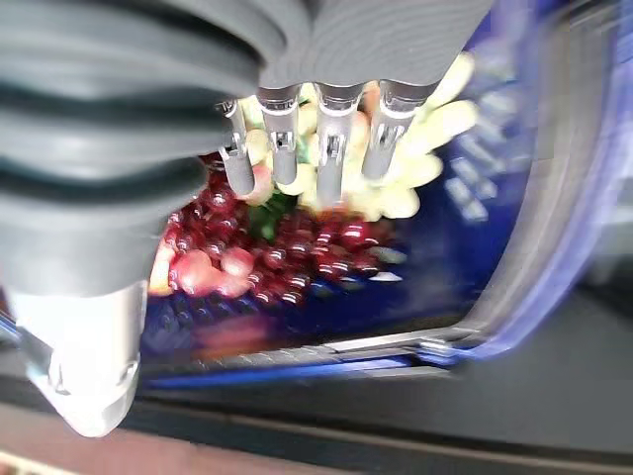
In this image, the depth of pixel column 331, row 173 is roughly 15.7 cm.
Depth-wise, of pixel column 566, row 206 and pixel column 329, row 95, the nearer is pixel column 329, row 95.
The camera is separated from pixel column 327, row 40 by 6.5 cm.
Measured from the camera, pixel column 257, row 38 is 5.4 cm away.
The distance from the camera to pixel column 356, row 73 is 7.7 cm.
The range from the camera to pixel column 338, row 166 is 15.4 cm.
